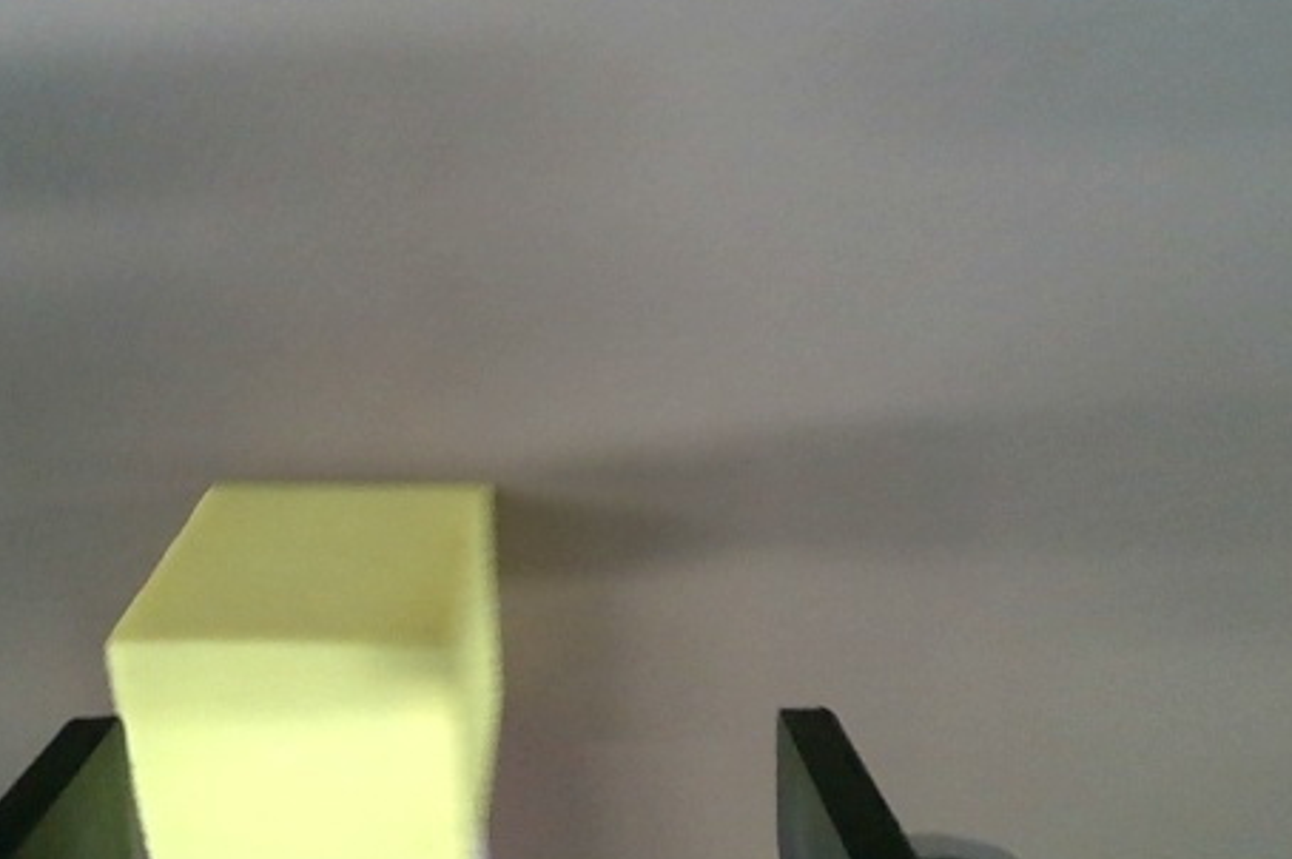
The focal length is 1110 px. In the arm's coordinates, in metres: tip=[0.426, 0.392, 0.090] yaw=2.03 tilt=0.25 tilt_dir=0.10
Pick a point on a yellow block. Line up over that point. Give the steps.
Yellow block: at (305, 649)
Where the gripper would land: (512, 460)
Offset right in the picture ≈ -0.029 m
Offset up in the picture ≈ -0.002 m
Picture right, in the arm's axes = (cos(yaw), sin(yaw)) = (cos(2.03), sin(2.03)) = (-0.443, 0.896)
Picture up, in the arm's axes = (-sin(yaw), cos(yaw)) = (-0.896, -0.443)
Move = offset right · picture right + offset up · picture up = -0.029 · (-0.443, 0.896) + (-0.002) · (-0.896, -0.443) = (0.015, -0.025) m
New position = tip + move = (0.426, 0.392) + (0.015, -0.025) = (0.441, 0.367) m
Length of the move = √(0.015² + (-0.025)²) = 0.029 m
Lined up before moving (within 0.02 m)? 0.029 ≥ 0.02, so no
